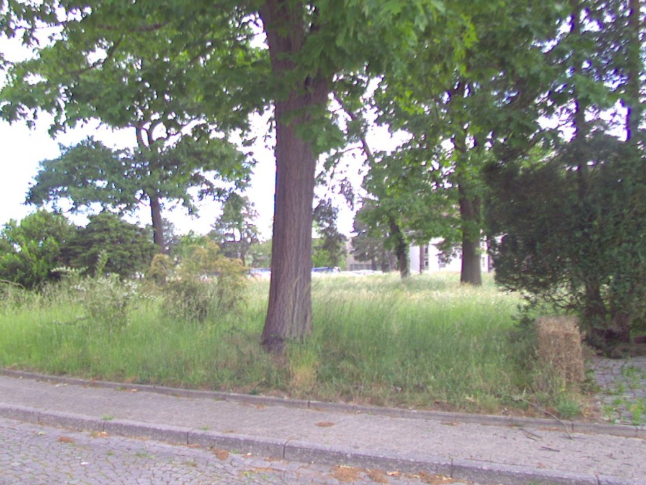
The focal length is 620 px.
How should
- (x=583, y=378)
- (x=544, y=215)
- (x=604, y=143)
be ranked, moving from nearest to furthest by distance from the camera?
(x=583, y=378)
(x=604, y=143)
(x=544, y=215)

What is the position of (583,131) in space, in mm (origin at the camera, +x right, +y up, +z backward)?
(3690, 1548, -9914)

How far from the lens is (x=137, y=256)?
19450 millimetres

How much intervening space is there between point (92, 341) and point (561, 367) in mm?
6863

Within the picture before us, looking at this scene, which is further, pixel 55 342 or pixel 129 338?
pixel 129 338

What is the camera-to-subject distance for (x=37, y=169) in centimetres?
2627

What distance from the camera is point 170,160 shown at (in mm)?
26426

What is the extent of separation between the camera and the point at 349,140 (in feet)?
19.1

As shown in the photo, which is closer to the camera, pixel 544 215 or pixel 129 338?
pixel 129 338

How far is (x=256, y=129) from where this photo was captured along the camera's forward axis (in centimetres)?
1010

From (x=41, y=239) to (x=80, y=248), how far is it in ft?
5.33

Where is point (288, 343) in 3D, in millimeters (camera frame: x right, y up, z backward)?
(-496, -1341, -8539)

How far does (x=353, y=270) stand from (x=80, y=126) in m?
4.48

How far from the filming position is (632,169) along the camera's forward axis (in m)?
9.73

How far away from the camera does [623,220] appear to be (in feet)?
32.9

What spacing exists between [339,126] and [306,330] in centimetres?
242

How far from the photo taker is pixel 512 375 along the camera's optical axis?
762 centimetres

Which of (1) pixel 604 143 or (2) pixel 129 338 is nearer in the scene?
(1) pixel 604 143

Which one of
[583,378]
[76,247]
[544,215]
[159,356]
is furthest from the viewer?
[76,247]

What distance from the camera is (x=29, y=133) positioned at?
6.11 m

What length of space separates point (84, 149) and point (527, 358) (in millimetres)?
21145

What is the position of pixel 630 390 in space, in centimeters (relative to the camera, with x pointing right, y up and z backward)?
(336, -162, -763)

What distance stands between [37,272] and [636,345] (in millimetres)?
16403
